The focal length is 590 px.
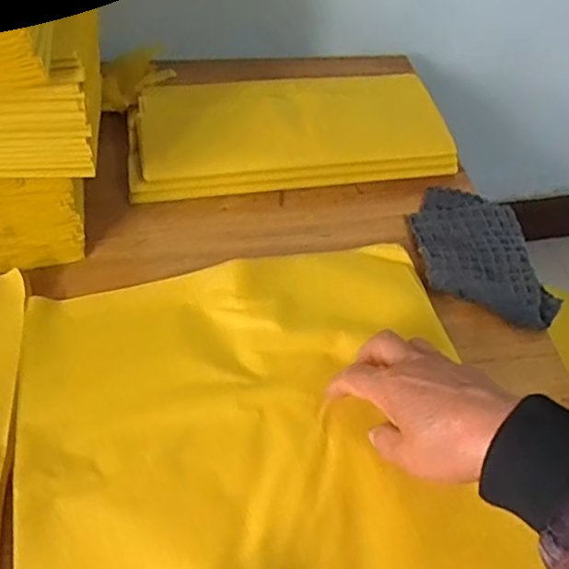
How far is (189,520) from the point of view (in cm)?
37.6

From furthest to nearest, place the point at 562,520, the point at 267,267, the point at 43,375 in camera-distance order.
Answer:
the point at 267,267, the point at 43,375, the point at 562,520

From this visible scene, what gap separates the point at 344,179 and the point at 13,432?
14.25 inches

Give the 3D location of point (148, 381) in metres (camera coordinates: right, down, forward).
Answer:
(-0.098, 0.070, 0.429)

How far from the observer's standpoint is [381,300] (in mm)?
485

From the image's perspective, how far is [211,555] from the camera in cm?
36.4

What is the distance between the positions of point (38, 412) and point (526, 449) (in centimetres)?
30.9

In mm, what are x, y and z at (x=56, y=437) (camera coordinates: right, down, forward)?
(-152, 102, 398)

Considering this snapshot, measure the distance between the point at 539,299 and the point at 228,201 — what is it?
0.286 m

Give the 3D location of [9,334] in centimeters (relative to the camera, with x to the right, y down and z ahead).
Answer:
(-20.5, 3.7, 44.5)

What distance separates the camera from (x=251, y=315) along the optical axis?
0.464 metres

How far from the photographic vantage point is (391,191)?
0.580 meters

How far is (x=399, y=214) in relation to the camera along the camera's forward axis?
56.6cm

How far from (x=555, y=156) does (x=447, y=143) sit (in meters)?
0.573

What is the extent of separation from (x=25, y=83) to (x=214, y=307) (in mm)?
203

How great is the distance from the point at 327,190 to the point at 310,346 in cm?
18.7

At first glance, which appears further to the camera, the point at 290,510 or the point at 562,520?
the point at 290,510

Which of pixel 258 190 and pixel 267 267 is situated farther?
pixel 258 190

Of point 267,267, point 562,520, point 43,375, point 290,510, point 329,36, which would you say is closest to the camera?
point 562,520

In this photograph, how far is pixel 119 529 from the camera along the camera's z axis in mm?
368

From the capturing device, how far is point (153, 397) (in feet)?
1.384

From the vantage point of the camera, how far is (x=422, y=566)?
362 mm

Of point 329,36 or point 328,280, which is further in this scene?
point 329,36
